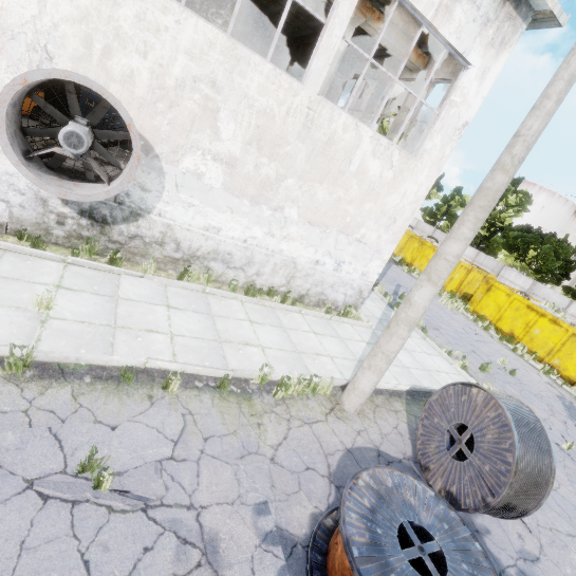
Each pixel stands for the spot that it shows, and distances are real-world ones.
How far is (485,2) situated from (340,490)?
11.4m

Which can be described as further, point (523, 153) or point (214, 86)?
point (214, 86)

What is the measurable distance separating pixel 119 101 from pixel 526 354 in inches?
882

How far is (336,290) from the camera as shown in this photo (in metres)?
11.3

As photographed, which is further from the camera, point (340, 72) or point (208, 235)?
point (340, 72)

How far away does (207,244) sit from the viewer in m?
8.93

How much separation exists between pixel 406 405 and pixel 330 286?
4.40 metres

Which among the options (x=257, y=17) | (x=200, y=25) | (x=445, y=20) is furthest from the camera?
(x=257, y=17)

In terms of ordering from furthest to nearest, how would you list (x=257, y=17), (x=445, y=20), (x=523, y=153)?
(x=257, y=17), (x=445, y=20), (x=523, y=153)

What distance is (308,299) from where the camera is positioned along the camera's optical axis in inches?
434

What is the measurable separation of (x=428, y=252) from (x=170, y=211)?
76.7 feet

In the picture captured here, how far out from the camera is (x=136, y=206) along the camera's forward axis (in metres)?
7.91

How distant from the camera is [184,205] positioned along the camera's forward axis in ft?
27.0

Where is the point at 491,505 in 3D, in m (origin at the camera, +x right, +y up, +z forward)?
(3.03, -3.23, 4.83)

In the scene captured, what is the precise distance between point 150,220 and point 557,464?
40.6 feet

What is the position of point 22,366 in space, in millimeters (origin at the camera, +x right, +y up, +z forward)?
(-3522, -1048, 4648)

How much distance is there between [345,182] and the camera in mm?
9375

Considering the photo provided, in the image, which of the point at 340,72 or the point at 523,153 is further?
the point at 340,72

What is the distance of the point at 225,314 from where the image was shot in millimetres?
8299

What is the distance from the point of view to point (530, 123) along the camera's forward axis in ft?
16.4

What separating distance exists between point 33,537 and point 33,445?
0.98 meters

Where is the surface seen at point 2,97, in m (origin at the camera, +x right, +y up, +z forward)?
(-4.66, 3.11, 5.80)

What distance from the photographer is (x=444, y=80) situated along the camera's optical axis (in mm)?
10689
